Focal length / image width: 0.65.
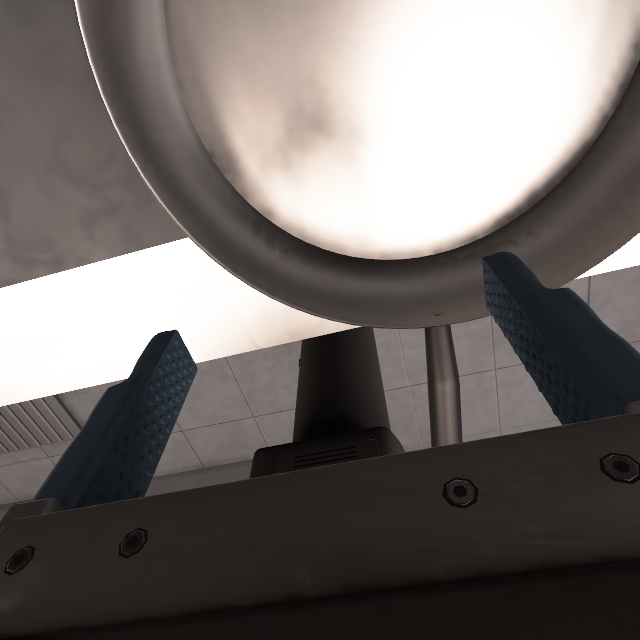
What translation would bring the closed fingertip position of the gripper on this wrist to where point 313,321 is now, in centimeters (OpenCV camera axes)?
(-0.8, 0.2, 16.4)

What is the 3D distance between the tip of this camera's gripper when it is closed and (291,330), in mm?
170

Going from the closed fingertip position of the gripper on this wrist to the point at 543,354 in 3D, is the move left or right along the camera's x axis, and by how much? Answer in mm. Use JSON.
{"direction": "right", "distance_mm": 51}

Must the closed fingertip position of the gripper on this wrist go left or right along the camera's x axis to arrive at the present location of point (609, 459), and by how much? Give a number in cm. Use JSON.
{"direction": "right", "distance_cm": 3.6}

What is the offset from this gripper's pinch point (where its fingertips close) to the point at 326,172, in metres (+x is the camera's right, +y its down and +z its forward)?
(0.001, -0.089, 0.103)

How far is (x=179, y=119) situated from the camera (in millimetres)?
232

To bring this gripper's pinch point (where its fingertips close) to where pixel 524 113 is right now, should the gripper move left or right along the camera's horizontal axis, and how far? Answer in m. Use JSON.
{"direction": "right", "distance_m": 0.113}

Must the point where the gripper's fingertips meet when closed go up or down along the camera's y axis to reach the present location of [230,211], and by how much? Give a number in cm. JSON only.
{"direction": "up", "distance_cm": 6.2}

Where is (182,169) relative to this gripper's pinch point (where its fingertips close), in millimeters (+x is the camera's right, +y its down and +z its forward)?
(-76, -79, 70)

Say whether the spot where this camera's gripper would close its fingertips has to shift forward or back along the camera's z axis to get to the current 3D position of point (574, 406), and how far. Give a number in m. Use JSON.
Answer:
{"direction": "back", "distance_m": 0.064}

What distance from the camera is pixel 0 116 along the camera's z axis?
0.245 metres

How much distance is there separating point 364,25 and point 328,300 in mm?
145

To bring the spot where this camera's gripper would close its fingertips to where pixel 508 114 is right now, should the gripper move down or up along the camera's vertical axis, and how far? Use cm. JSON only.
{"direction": "up", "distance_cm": 11.5}

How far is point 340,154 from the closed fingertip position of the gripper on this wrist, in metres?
0.138

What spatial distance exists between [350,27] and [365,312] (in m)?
0.150

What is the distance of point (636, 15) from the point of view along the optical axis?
0.216 m

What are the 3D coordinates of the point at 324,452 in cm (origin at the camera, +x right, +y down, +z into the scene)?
(0.6, 17.8, 56.8)

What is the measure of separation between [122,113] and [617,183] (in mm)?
250

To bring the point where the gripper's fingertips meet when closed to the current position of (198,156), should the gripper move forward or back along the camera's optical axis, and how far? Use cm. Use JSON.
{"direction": "forward", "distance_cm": 8.7}

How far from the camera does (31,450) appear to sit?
68.28 inches
